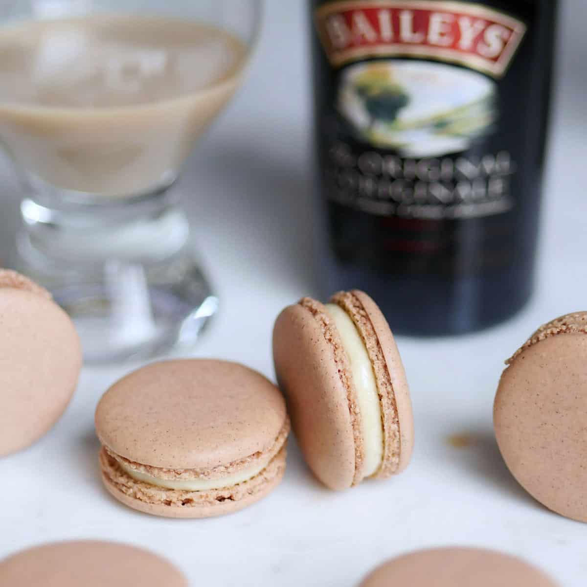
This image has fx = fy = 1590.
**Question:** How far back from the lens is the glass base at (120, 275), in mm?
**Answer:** Around 458 mm

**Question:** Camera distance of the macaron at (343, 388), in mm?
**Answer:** Around 353 mm

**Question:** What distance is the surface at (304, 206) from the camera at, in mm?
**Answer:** Around 534 mm

